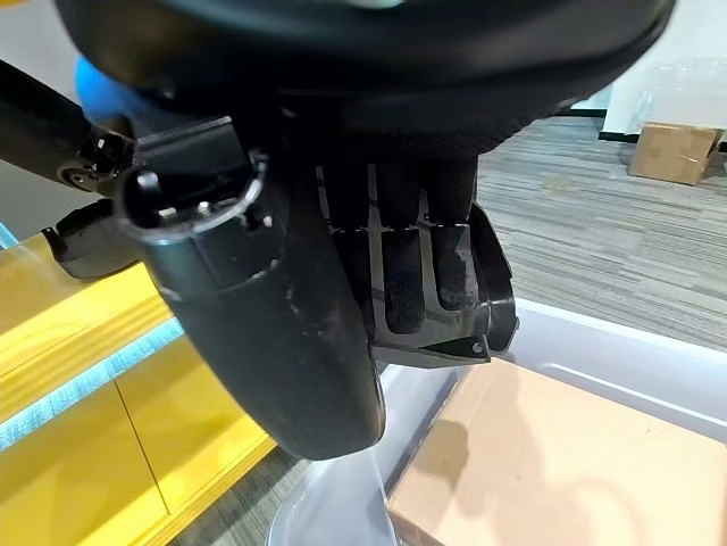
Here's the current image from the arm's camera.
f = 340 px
Prompt: What depth does the camera see the surface at [269, 29] at (meters)?
Response: 0.038m

Prompt: What's the distance from my viewpoint to the surface at [248, 237] (meters)?
Response: 0.044m

Prompt: which of the surface at [190, 482] and the surface at [626, 269] does the camera see from farther away
Response: The surface at [626, 269]

Prompt: Tell me the distance between the camera and the surface at [319, 486]. Use meters.
Response: 0.294m

Prompt: Does the surface at [218, 458] lie farther from the camera than the surface at [499, 496]? (yes/no)
Response: Yes

Prompt: Tell me how far it is between the surface at [269, 29] and the surface at [626, 269]. Use meters.
Response: 1.535m

Prompt: Now find how far the surface at [218, 458] is from the surface at [319, 486]. Use meters.
Response: 0.351m

